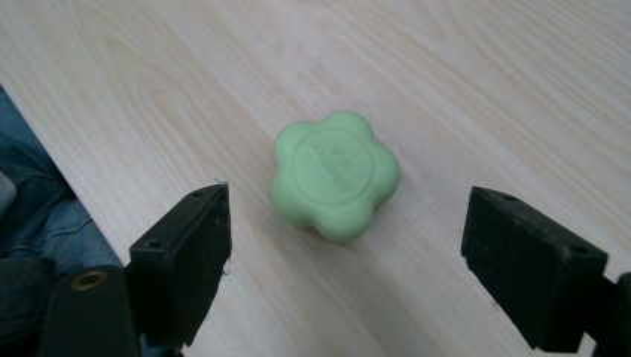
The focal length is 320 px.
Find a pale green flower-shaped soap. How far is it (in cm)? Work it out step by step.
Location: (335, 179)
Endpoints: (274, 147), (388, 195)
Apparent span = √((388 - 274)² + (195 - 147)²) = 124 px
Real span ≈ 6.0 cm
Depth = focal length · real span / apparent span = 320 · 6.0 / 124 = 15.5 cm
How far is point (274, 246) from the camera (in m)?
0.178
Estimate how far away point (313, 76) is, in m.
0.207
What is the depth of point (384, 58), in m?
0.210
